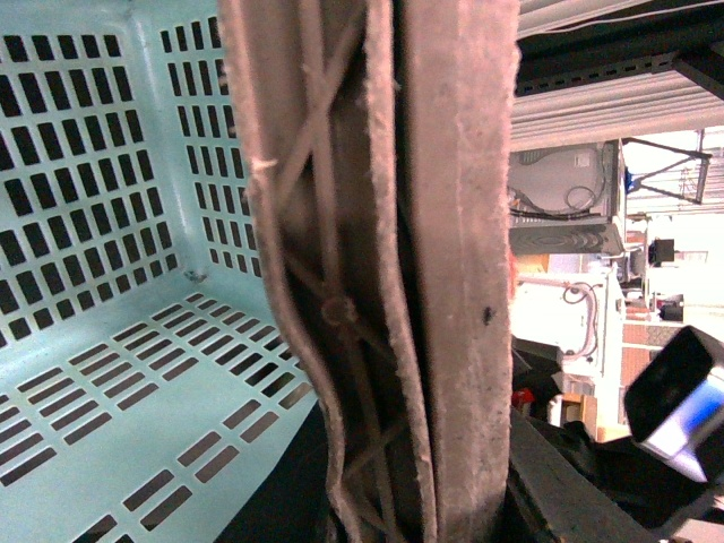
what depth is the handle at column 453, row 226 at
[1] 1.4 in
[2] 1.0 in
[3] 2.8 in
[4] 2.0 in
3
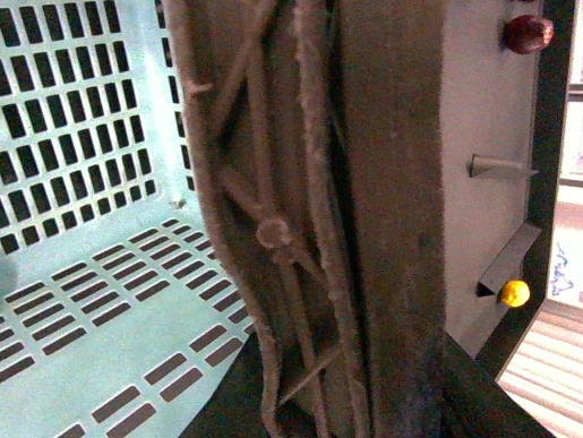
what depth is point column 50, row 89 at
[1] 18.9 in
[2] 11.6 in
2
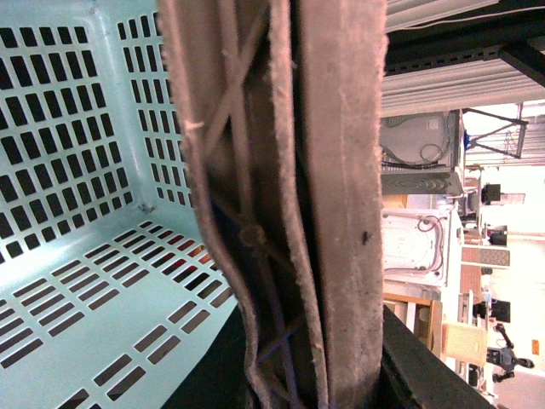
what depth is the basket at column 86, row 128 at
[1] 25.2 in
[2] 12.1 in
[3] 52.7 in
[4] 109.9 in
2
